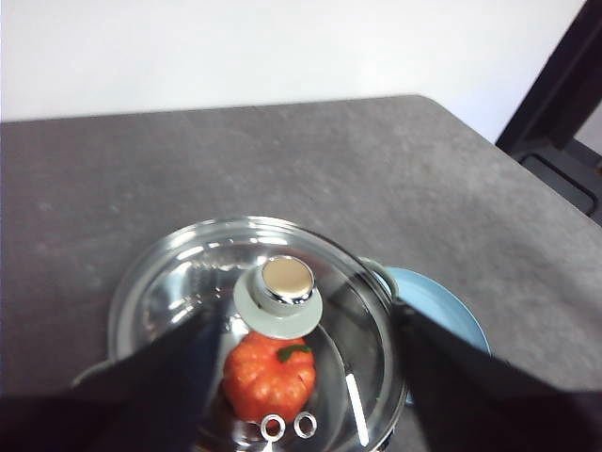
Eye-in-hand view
Q: What's the z-distance of the surface at (35,175) from the camera?
A: ~22.9 inches.
Q: farther from camera: the surface at (49,50) or the surface at (467,109)?
A: The surface at (467,109).
Q: How far away does the surface at (78,33) sit from the point where this was shot?
A: ~24.5 inches.
Q: How much farther than the surface at (87,334) is the surface at (460,38) from the camera?
A: ~27.3 inches.
Q: how far apart the surface at (78,33) and the surface at (87,334)
A: ~17.4 inches.
Q: What's the depth to the surface at (11,215)?
A: ~20.7 inches.
Q: dist the surface at (467,109) to the surface at (11,215)?
A: ~52.4 inches.
Q: Distance between the surface at (49,50) and the surface at (460,38) please
A: ~38.1 inches.
